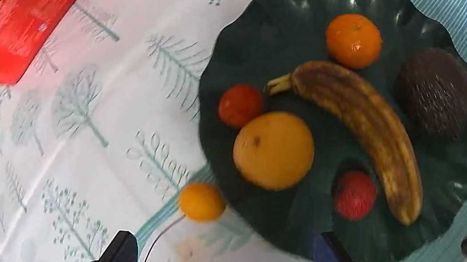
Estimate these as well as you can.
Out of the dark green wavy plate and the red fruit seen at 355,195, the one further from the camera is the dark green wavy plate.
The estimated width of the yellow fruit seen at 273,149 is 5.3 cm.
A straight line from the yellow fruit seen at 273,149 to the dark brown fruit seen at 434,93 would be 11.9 cm long.
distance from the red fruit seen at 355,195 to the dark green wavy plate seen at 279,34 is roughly 14.6 cm
